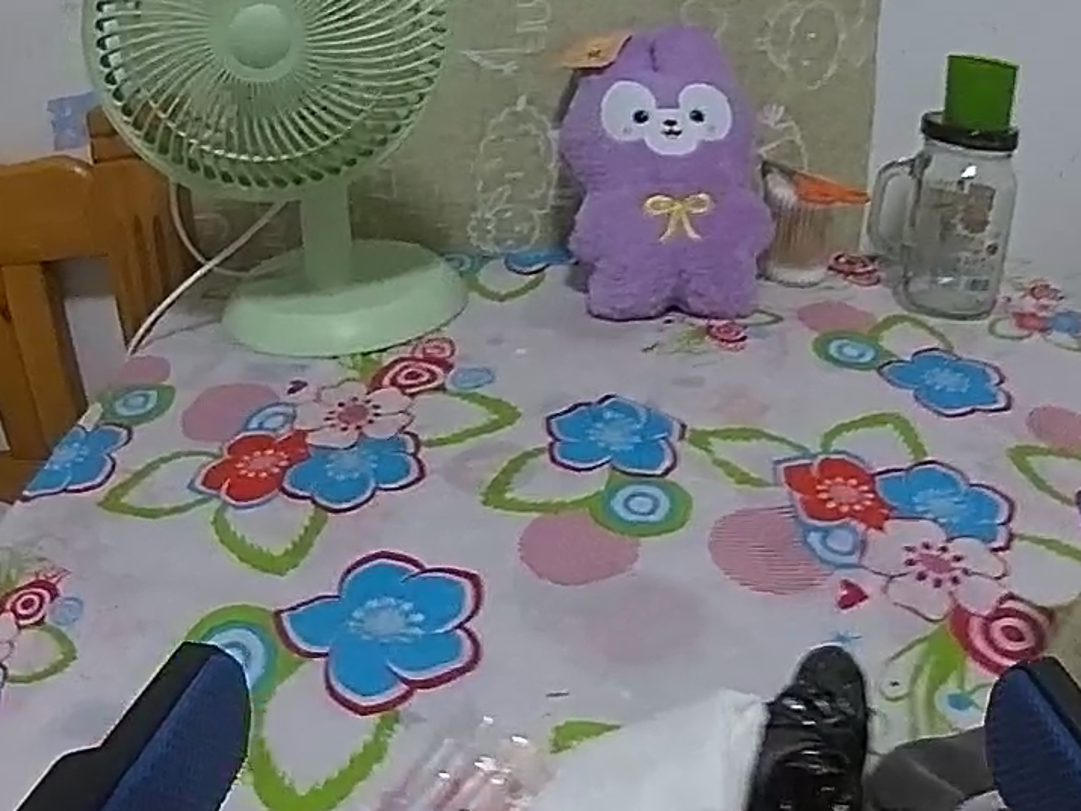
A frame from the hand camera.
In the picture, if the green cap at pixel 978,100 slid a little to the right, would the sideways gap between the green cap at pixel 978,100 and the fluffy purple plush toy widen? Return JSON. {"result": "yes"}
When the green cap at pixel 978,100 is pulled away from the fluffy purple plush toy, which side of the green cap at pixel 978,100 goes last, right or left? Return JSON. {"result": "left"}
